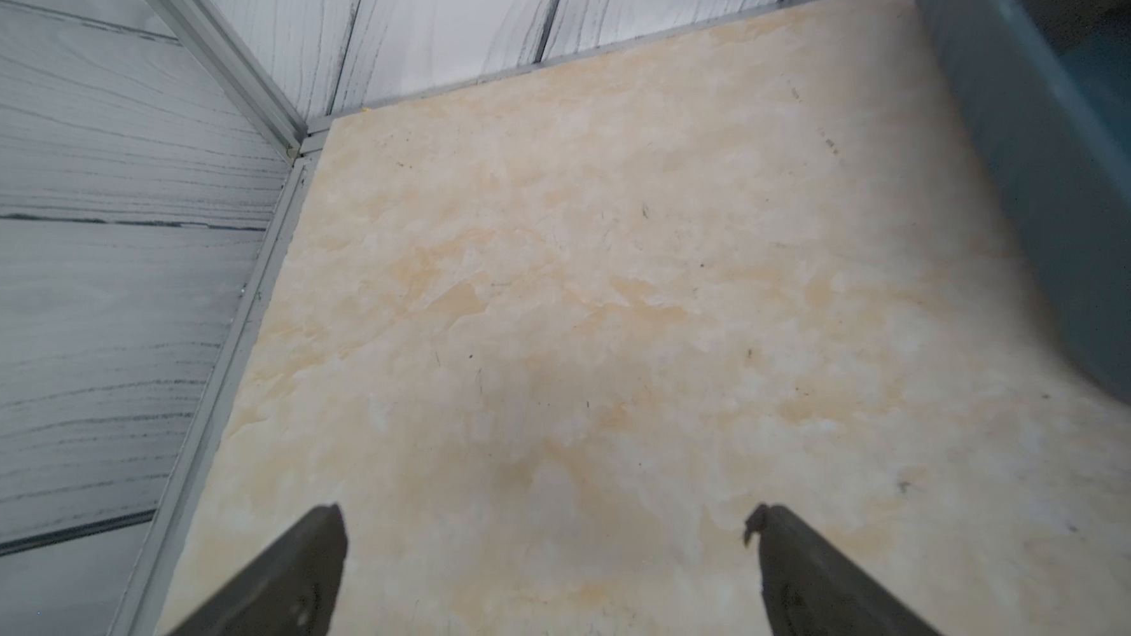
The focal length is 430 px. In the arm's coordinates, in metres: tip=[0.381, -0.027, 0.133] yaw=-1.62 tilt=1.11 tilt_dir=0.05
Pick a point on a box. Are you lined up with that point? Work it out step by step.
Box: pixel (1033, 170)
Where the gripper would land if it went straight down: (589, 564)
Offset right in the image ≈ 0.214 m
Offset up in the image ≈ 0.133 m
Image right, in the arm's axes = (cos(yaw), sin(yaw)) = (cos(-1.62), sin(-1.62)) = (-0.049, -0.999)
Image up, in the arm's axes = (-sin(yaw), cos(yaw)) = (0.999, -0.049)
Move = offset right × image right + offset up × image up = 0.214 × (-0.049, -0.999) + 0.133 × (0.999, -0.049) = (0.122, -0.220) m
New position = tip + move = (0.381, -0.027) + (0.122, -0.220) = (0.503, -0.247) m
Distance to move = √(0.122² + (-0.220)²) = 0.252 m
Lined up (within 0.02 m)? 0.252 ≥ 0.02, so no
